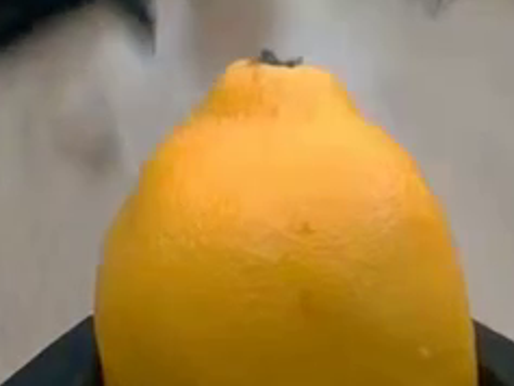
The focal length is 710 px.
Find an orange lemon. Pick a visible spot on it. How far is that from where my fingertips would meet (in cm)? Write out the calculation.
Where the fingertips would meet: pixel (280, 362), depth: about 10.9 cm
Orange lemon: pixel (285, 337), depth: about 7.5 cm
Forward = object depth - fingertip depth = 7.5 - 10.9 = -3.4 cm
Right of the fingertips: about -0.3 cm
Down from the fingertips: about -0.8 cm
Straight-line distance = sqrt(forward^2 + right^2 + down^2) = sqrt((-3.4)^2 + (-0.3)^2 + (-0.8)^2) = 3.5 cm
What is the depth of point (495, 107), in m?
0.339
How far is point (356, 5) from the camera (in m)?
0.433
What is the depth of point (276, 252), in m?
0.075
